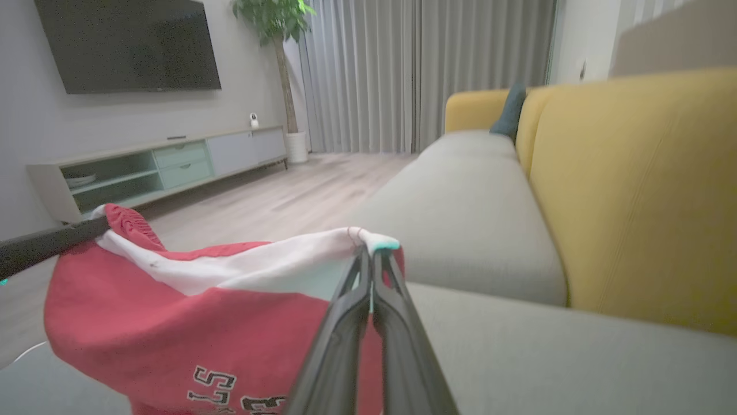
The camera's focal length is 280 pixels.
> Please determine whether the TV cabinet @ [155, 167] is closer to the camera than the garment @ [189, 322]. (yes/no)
no
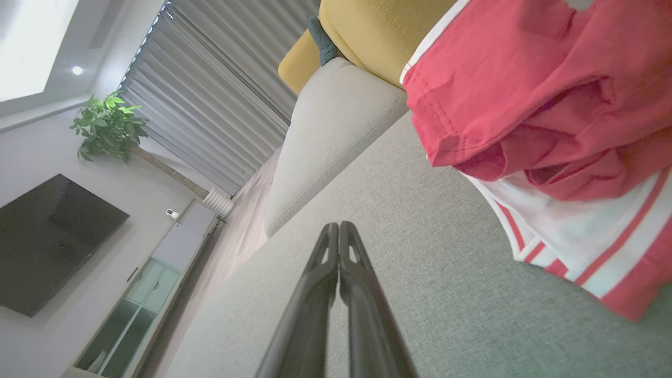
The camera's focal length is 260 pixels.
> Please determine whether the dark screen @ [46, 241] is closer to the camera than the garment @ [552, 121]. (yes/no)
no
